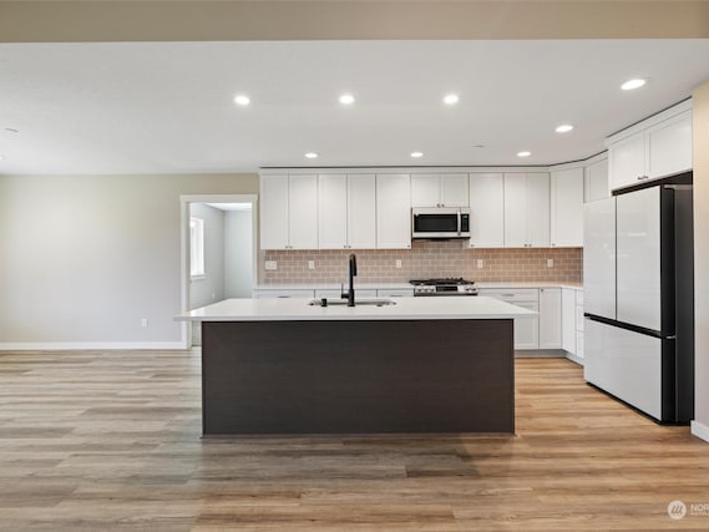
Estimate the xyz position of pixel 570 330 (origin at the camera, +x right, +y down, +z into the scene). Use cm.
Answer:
(252, 76, 499)

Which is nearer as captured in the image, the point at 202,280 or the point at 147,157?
the point at 147,157

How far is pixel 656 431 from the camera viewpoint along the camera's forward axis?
9.86 feet

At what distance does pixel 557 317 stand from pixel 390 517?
395cm

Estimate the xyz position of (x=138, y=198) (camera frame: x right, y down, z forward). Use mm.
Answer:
(-2955, -923, 5967)

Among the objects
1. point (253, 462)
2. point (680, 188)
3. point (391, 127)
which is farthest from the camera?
point (391, 127)

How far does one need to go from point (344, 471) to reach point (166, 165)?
4453mm

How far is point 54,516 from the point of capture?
82.8 inches

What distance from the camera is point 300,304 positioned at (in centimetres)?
326

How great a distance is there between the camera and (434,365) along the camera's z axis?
2.98 m

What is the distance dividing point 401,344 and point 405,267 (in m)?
2.91

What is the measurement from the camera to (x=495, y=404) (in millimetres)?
2979

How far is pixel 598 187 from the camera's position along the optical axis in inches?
192

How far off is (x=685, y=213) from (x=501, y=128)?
1.59 meters

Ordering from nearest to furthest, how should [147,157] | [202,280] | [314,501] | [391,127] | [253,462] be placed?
[314,501] < [253,462] < [391,127] < [147,157] < [202,280]

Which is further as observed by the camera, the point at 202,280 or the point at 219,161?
the point at 202,280

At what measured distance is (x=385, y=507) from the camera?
2.11 metres

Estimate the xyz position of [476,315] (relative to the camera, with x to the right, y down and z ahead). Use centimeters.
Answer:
(75, 31, 264)

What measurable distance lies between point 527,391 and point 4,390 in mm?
4923

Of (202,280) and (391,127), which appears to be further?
(202,280)

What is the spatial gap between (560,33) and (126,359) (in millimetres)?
5525

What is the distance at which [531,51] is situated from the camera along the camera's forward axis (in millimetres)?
2437

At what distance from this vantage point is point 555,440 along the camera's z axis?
2881mm
